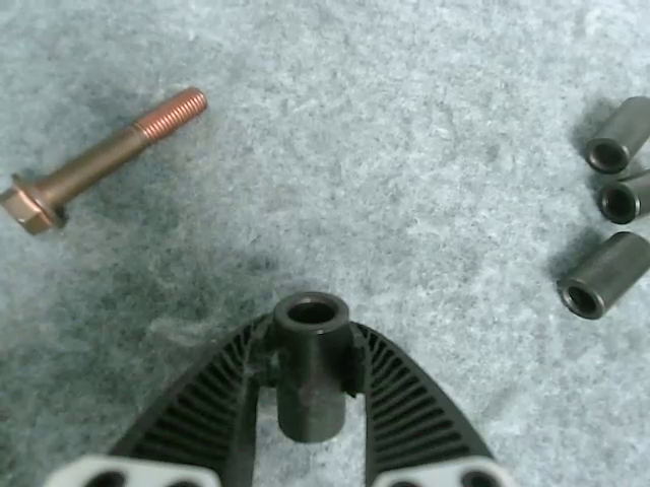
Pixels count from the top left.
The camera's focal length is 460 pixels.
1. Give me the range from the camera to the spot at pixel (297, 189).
About 16.7 centimeters from the camera.
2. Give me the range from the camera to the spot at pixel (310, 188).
About 16.8 centimeters from the camera.
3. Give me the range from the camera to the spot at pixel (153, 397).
About 13.4 centimeters from the camera.
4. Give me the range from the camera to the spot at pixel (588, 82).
About 21.5 centimeters from the camera.
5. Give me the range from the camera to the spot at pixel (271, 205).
About 16.3 centimeters from the camera.
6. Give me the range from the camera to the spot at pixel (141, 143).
About 15.8 centimeters from the camera.
